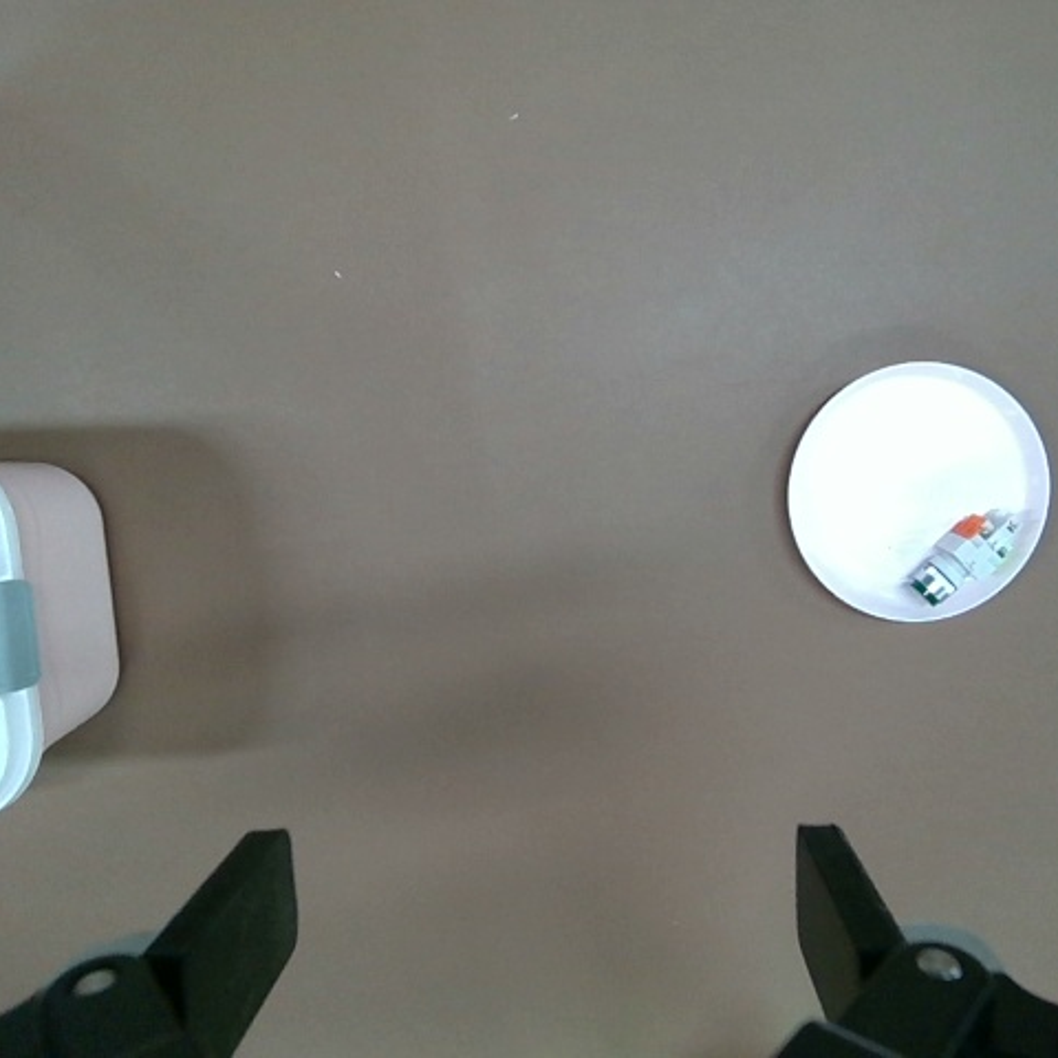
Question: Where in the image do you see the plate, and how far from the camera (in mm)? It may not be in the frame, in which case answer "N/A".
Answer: 898,474, 617 millimetres

